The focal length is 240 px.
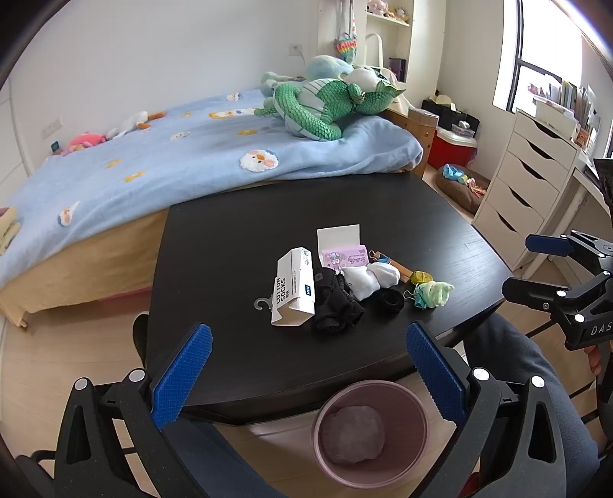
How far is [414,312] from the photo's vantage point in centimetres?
27.6

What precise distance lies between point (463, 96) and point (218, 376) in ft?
6.829

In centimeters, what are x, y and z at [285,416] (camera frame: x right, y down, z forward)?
(-5.9, 38.1, 48.2)

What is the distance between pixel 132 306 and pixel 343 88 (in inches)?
38.63

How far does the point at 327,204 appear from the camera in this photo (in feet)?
1.397

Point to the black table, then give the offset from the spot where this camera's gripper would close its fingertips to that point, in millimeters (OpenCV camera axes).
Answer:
(230, 230), offset (-131, -83, 243)

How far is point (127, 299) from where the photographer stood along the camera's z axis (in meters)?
0.691

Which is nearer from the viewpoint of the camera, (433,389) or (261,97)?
(433,389)

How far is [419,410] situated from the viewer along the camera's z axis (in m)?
0.330

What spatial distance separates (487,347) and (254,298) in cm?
45.0

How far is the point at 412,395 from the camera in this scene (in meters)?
0.345

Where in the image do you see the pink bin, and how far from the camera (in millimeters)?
(369, 429), 441 millimeters

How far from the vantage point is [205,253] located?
1.111 ft

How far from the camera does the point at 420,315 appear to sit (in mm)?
272

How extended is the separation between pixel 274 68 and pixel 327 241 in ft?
4.686

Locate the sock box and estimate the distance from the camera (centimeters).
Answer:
(295, 285), 23.1 centimeters

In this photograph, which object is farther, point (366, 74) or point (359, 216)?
point (366, 74)

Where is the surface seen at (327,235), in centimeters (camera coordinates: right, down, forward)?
(2.5, -3.4, 32.9)

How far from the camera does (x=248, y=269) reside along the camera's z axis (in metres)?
0.319
